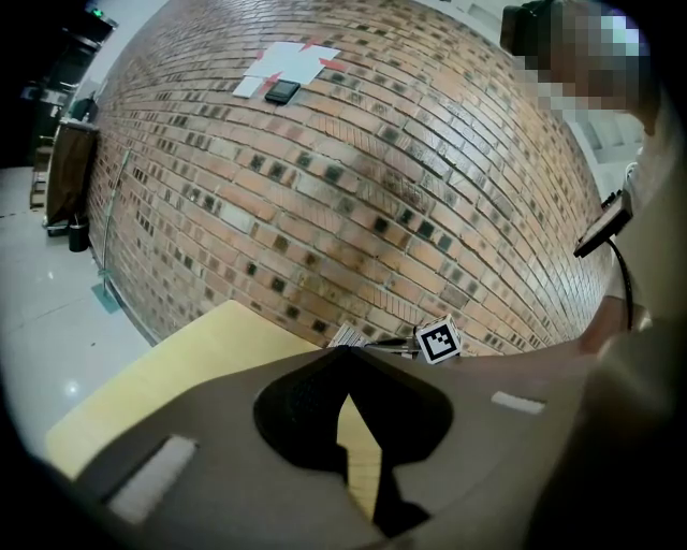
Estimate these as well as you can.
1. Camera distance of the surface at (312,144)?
38.0 cm
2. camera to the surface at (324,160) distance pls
39.1 cm
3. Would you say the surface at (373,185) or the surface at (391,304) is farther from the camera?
the surface at (391,304)
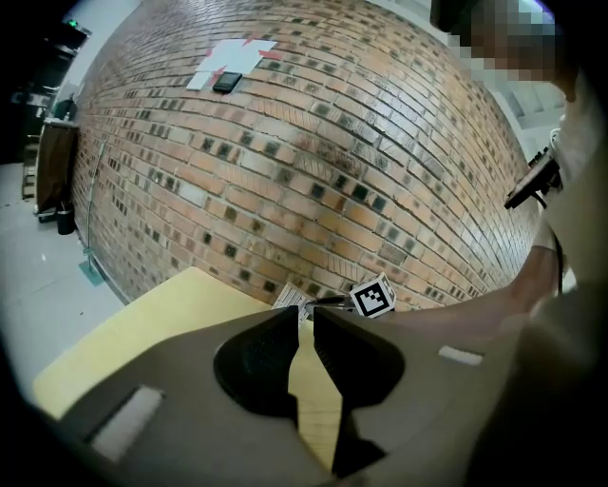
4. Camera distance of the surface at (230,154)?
38.8 cm
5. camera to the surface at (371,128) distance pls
36.7 cm
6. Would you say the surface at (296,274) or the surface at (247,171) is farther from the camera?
the surface at (296,274)
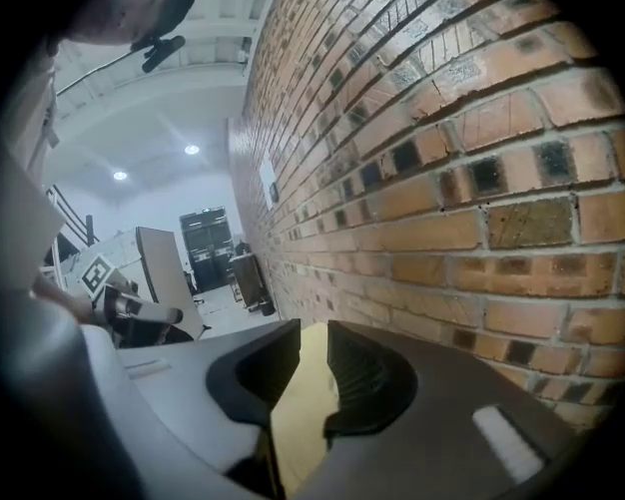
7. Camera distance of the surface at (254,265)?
266.9 cm
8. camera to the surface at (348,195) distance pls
31.9 cm
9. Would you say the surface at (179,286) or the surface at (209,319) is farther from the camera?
the surface at (209,319)
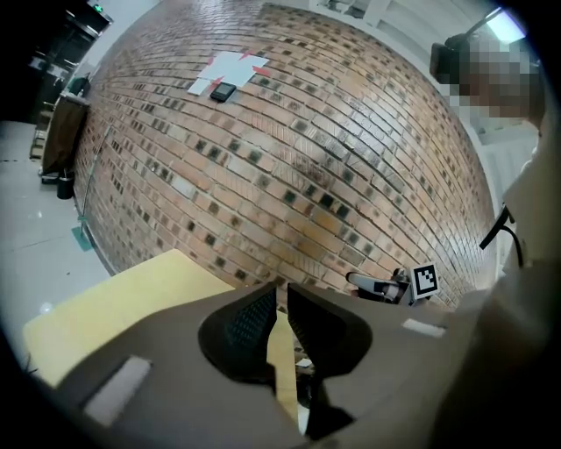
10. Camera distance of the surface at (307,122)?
41.7 cm
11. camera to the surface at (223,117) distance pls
41.6 cm
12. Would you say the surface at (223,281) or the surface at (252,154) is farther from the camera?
the surface at (223,281)
